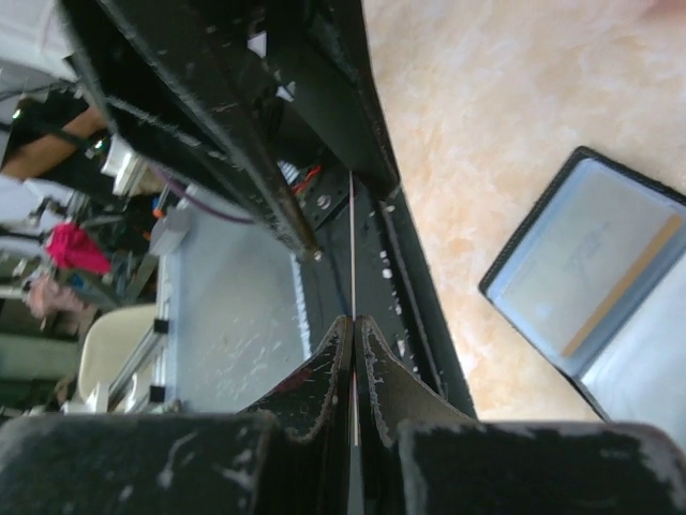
The z-distance from the camera to the surface at <557, 54> is 0.287 meters.
The vector from the surface at <298, 121> to the surface at <222, 298> has a length of 0.283 meters.
How much farther the surface at <610, 84> is than the surface at <340, 402> from the camera: 0.171 meters.
The surface at <298, 121> lies at roughly 0.467 meters from the camera.
